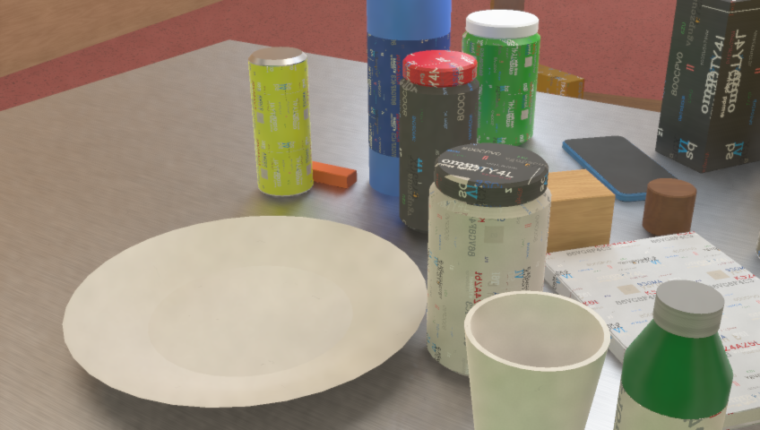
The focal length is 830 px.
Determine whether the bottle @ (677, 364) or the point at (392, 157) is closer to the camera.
Should be the bottle @ (677, 364).

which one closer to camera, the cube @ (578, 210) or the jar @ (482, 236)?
The jar is nearer.

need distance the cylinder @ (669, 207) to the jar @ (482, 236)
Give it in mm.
Roughly 280 millimetres.

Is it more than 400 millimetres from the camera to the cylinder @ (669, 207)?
yes

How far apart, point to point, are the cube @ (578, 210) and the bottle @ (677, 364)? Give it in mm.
Just about 289 millimetres.

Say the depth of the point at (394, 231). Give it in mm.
That's 726 millimetres.

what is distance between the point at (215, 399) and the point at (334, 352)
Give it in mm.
~93 millimetres

